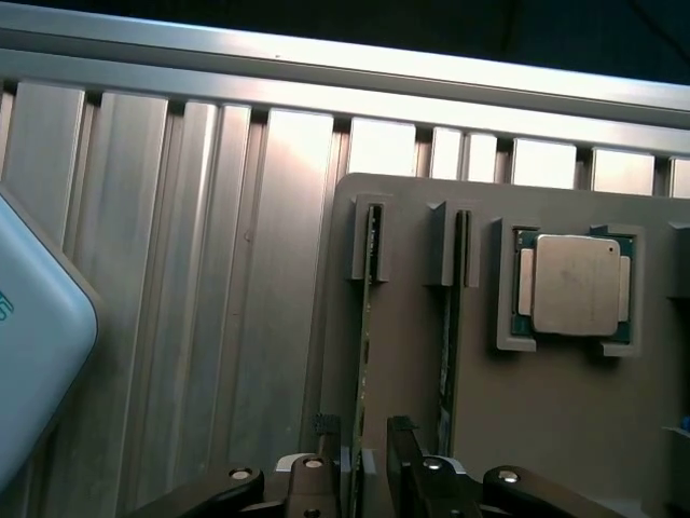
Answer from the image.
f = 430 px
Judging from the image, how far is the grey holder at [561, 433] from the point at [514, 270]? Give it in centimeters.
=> Around 7.8 centimeters.
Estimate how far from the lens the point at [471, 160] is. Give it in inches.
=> Around 8.0 inches.
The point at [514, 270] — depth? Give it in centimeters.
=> Around 18.3 centimeters.
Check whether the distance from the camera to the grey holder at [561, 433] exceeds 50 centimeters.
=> Nope.
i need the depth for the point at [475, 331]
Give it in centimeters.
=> Around 19.0 centimeters.
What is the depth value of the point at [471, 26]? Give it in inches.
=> Around 42.9 inches.
